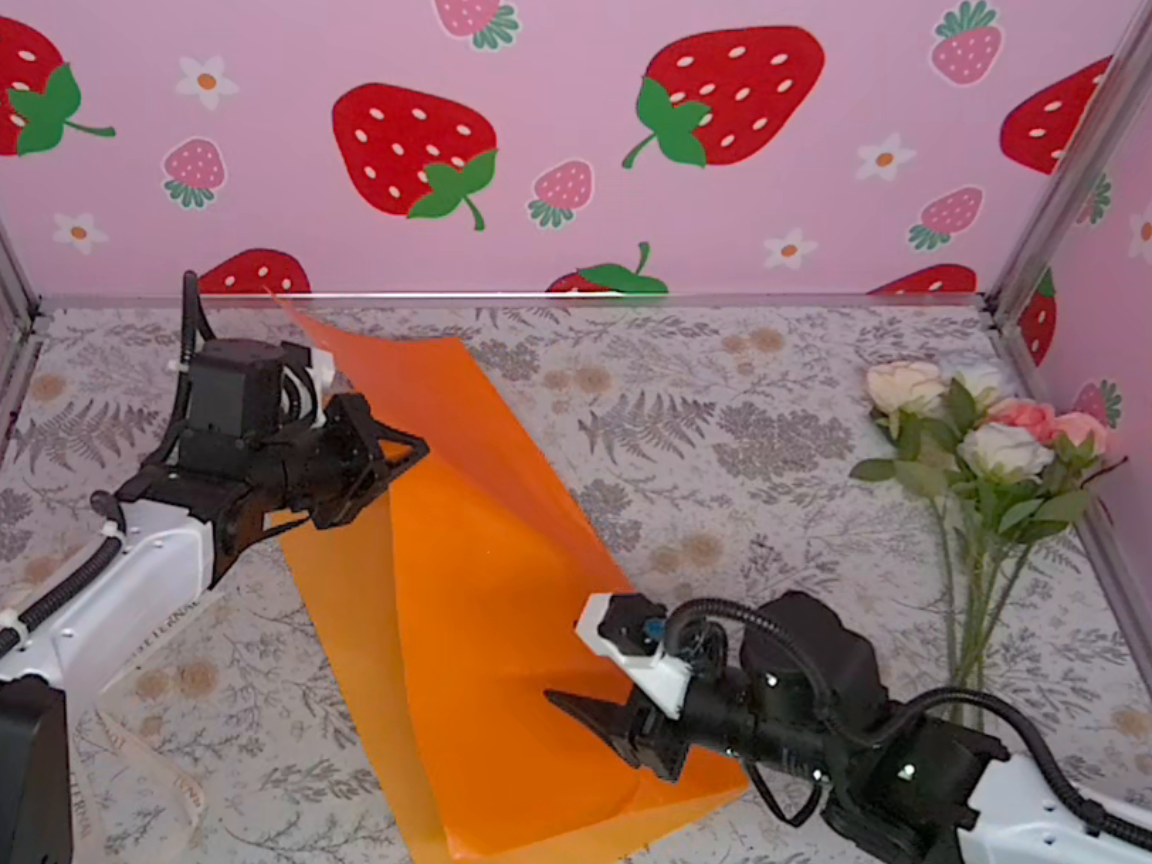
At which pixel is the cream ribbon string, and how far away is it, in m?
(200, 795), 0.861 m
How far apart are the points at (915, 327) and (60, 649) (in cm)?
105.5
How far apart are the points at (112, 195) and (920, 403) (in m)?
0.91
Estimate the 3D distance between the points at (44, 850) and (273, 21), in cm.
78.4
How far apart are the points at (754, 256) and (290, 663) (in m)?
0.71
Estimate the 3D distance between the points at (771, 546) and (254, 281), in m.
0.67
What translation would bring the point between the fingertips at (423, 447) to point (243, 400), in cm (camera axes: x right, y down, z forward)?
-11.6, -3.9, -17.1
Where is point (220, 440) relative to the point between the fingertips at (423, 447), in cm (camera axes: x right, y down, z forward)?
-13.1, -1.2, -17.1
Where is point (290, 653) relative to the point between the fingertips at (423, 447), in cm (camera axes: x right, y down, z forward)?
-12.6, 19.3, 7.9
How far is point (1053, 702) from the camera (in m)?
0.92
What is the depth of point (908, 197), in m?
1.17
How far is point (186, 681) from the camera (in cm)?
93.6
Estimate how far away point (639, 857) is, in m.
0.84
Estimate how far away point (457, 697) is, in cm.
92.1
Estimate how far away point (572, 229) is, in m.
1.21
